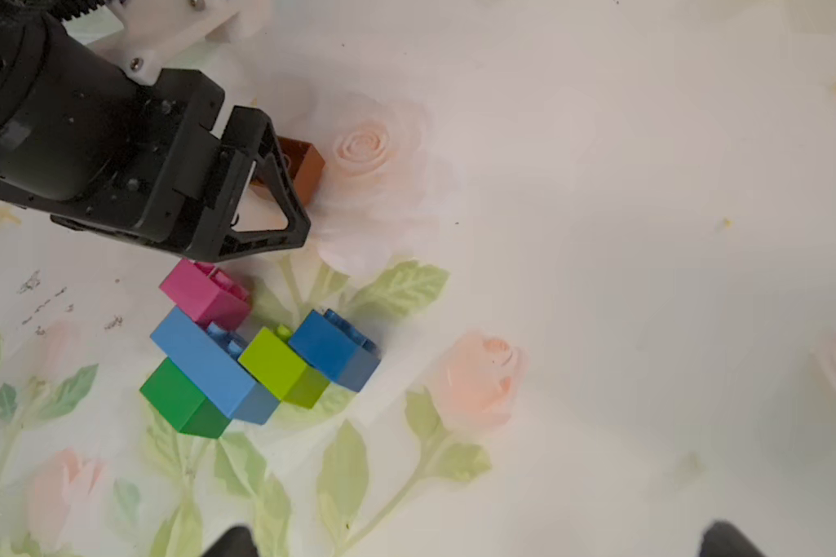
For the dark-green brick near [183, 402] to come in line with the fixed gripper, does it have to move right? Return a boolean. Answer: true
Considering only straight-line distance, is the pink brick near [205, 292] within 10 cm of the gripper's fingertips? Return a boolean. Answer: false
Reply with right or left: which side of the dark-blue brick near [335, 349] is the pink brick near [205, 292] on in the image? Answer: left
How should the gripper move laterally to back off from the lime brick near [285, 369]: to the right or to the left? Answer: right
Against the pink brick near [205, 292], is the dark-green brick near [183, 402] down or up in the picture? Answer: down
